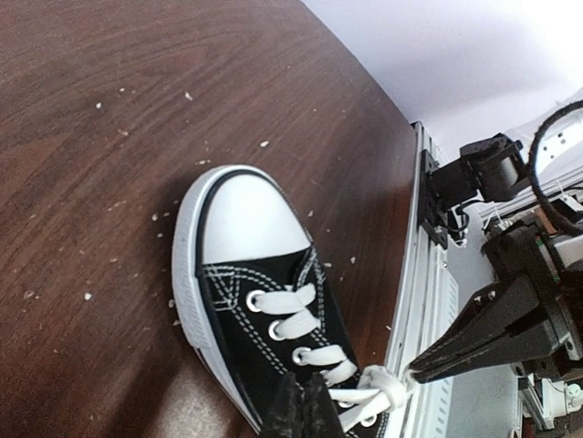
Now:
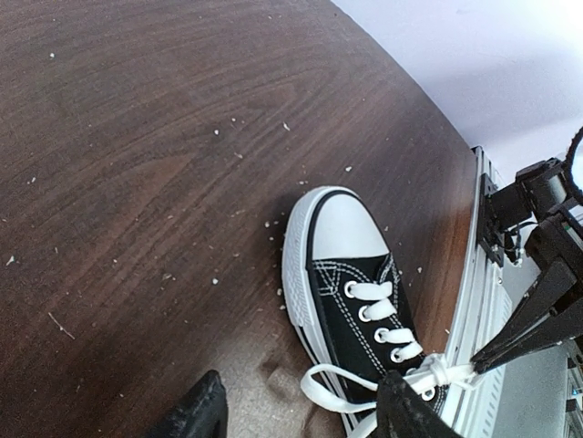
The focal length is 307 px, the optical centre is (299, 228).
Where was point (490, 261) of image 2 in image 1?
[433, 243]
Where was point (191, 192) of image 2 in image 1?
[60, 183]
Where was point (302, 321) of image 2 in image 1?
[198, 342]
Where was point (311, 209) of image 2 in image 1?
[203, 197]
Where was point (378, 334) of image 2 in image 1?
[297, 355]
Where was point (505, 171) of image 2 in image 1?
[446, 146]
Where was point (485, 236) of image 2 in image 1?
[426, 217]
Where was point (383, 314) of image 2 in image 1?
[301, 330]
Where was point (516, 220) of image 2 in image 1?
[460, 199]
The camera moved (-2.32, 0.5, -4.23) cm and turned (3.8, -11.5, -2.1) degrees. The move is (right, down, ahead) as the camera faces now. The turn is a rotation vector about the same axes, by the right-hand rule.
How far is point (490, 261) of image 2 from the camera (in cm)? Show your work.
In image 1: (433, 243)
Lens distortion: too large to triangulate
Depth by eye ~ 37.9 cm
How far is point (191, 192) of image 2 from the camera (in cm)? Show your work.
In image 1: (60, 183)
Lens distortion: too large to triangulate
Depth by eye ~ 18.2 cm
